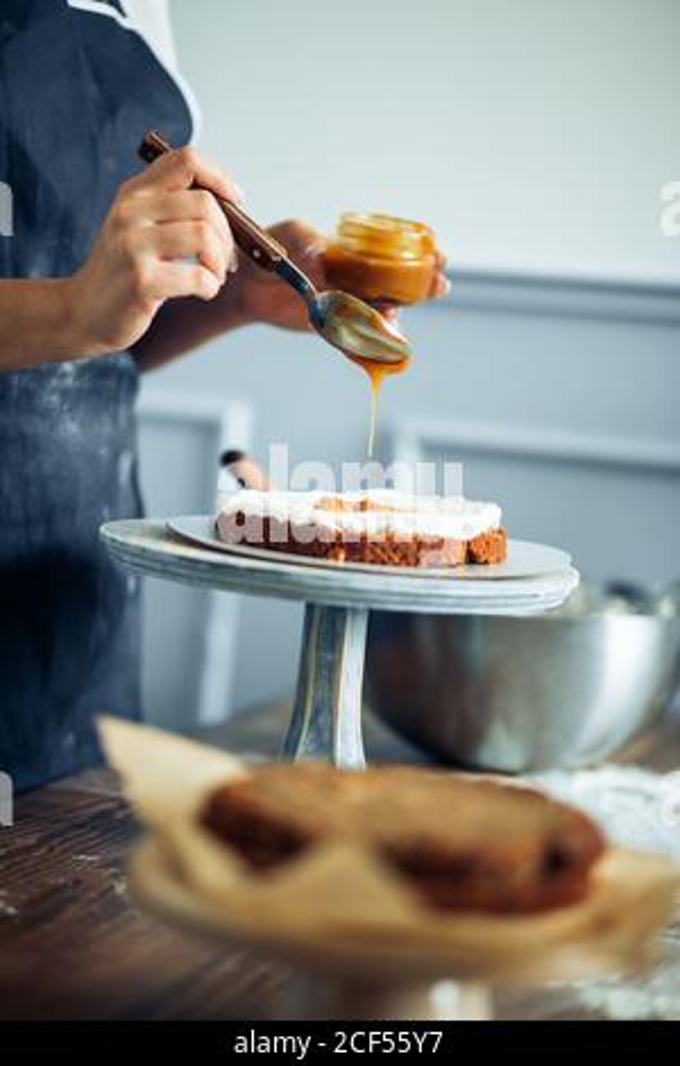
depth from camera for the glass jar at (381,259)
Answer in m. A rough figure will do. 1.5
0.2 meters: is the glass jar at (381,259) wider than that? No.
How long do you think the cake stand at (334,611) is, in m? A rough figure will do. 0.3
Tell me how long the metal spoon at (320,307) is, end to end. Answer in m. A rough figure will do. 0.2
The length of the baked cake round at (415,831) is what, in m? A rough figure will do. 0.2
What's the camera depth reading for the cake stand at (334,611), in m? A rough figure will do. 1.4
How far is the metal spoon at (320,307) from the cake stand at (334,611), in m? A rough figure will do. 0.2
